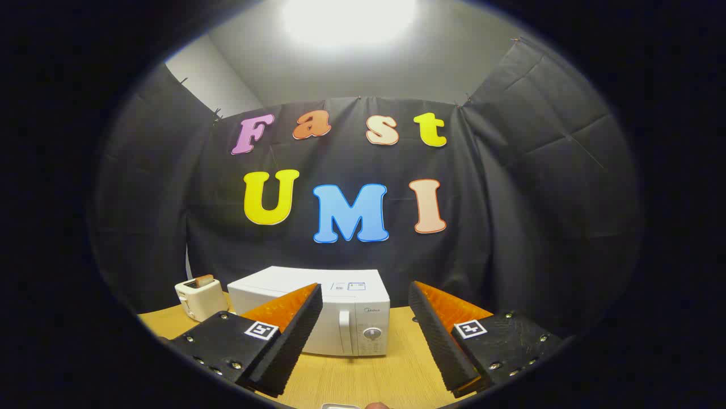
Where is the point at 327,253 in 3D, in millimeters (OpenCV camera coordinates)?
(-180, 213, 797)

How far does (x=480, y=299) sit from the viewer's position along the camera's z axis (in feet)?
2.271

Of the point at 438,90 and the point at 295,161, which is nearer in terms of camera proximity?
the point at 295,161

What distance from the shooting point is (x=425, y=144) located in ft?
3.064

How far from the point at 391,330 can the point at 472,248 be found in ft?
1.851

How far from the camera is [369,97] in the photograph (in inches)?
39.41

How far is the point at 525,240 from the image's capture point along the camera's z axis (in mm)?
547

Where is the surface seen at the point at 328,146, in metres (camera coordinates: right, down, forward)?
(-0.207, -0.392, 0.898)

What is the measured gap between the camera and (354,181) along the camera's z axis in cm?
86.3

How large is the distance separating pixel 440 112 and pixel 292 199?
1095 millimetres

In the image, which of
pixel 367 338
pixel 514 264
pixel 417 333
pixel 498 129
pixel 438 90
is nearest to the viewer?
pixel 367 338

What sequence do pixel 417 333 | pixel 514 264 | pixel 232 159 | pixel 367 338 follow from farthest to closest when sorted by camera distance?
pixel 232 159 > pixel 514 264 > pixel 417 333 > pixel 367 338

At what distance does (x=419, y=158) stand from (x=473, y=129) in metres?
0.428

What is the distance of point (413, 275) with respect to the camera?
2.573 ft

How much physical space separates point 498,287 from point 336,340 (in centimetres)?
72.0

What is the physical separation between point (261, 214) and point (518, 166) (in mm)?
1217

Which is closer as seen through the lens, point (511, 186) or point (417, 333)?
point (417, 333)

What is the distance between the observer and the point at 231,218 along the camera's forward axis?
0.782 meters

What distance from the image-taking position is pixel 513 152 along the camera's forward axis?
23.58 inches

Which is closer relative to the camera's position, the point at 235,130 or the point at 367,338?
the point at 367,338

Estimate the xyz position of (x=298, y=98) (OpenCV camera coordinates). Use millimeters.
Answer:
(-1029, -1928, 2126)

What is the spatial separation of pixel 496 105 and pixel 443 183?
609mm

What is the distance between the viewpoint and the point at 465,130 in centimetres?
90.6
